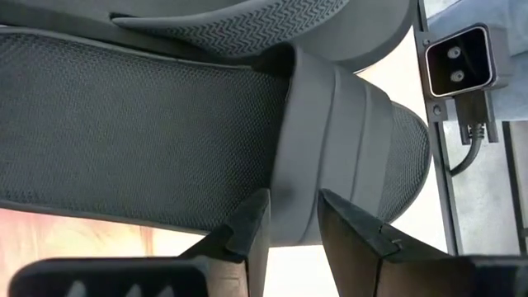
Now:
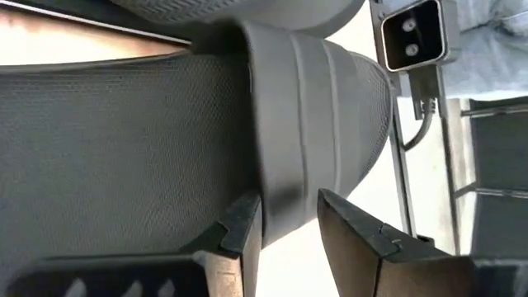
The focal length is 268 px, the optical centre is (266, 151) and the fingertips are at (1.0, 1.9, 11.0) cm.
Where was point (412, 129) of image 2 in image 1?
[458, 155]
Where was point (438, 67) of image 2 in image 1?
[486, 93]
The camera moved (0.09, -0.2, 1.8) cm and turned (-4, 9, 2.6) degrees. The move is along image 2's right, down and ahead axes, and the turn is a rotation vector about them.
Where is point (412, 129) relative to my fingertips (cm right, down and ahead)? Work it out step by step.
Same point in image 1: (458, 155)
Lens distortion: small, but the shift is too small to rely on once the turn is undone
Depth by eye ~ 22.5 cm
Right of the camera ~ 12.4 cm
Down from the camera ~ -1.9 cm
From the fingertips = (right, down, depth) - fingertips = (12.4, -1.9, 22.5) - (1.0, 1.9, 11.0) = (11.4, -3.8, 11.5) cm
Between the fingers? no
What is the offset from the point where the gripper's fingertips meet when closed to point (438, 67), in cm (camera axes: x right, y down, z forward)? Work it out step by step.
Same point in image 1: (486, 93)
Lens distortion: small, but the shift is too small to rely on once the turn is undone
Depth by eye ~ 18.9 cm
Right of the camera ~ 12.3 cm
Down from the camera ~ -6.1 cm
From the fingertips = (right, down, depth) - fingertips = (12.3, -6.1, 18.9) - (1.0, 1.9, 11.0) = (11.3, -8.0, 7.9) cm
Between the fingers? no
